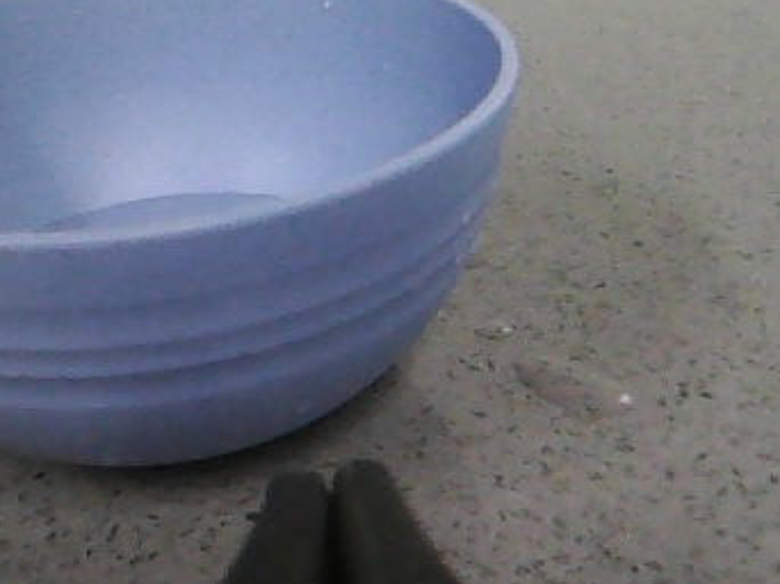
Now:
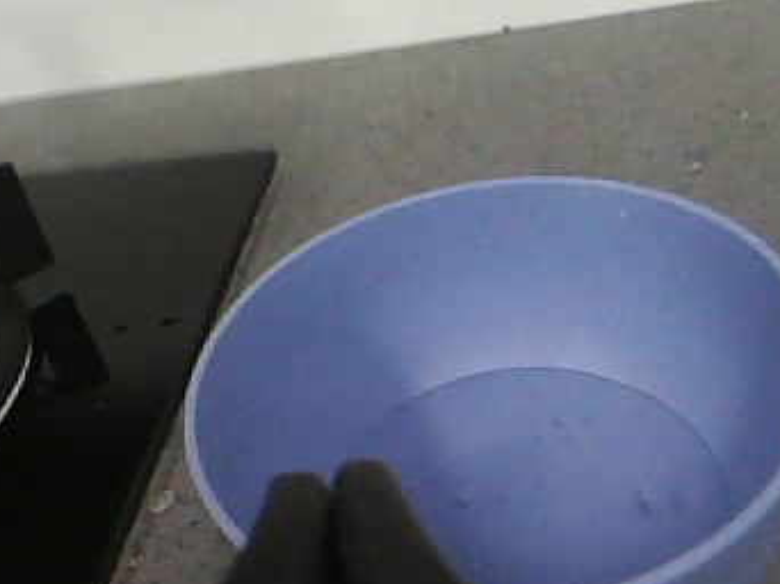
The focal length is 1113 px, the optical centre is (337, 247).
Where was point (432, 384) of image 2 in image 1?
[99, 204]
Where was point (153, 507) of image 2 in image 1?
out of view
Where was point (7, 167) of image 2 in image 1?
out of view
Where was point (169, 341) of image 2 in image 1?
out of view
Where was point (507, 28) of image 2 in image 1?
out of view
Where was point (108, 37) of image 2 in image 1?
out of view
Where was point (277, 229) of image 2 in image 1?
out of view
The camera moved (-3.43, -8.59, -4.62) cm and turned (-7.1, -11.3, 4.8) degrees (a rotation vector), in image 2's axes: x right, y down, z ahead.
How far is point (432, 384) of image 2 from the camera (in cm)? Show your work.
Match in image 1: (99, 204)
Lens distortion: small
Corrected for the turn = (99, 204) rotated by (7.1, 11.3, -4.8) degrees = (312, 78)
Shift in y = 78 - 384 = -306 px
Pixels from centre = 78 - 247 = -169 px
Depth = (focal length · move down - pixels from centre · move ahead) / shift = (1113 · (-8.59) - (-169) · (-4.62)) / (-306) = (-9560.67 - 780.78) / (-306) = -10341.45 / (-306) = 33.8 cm
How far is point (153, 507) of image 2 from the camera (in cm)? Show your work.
Match in image 1: out of view, so can't triangulate
Depth by eye ≈ 34.8 cm
